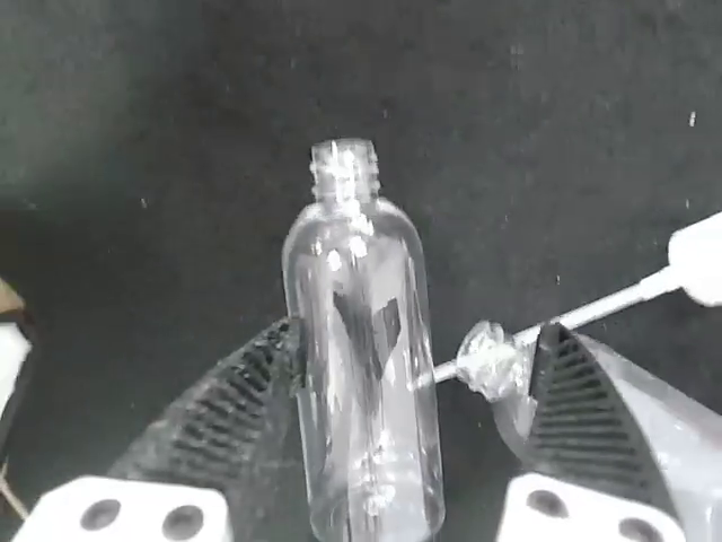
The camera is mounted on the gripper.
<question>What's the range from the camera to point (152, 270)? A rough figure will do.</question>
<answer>about 17 cm</answer>
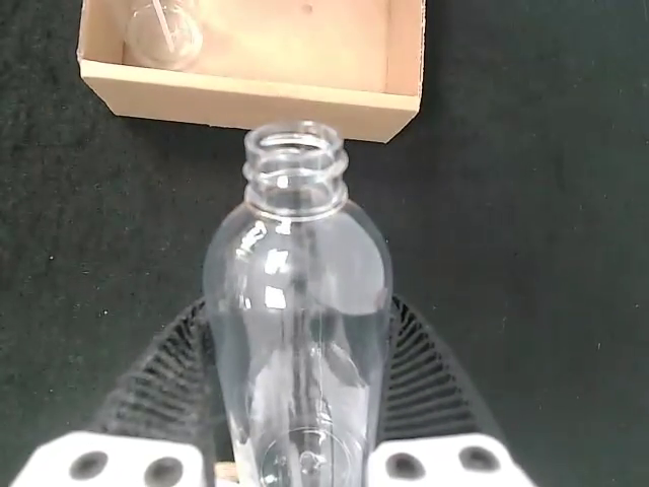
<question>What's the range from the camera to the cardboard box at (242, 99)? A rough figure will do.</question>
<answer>about 21 cm</answer>
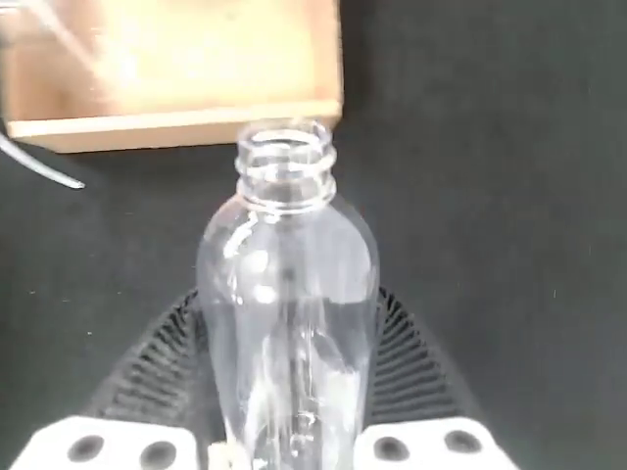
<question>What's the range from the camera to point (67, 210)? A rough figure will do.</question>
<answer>about 25 cm</answer>
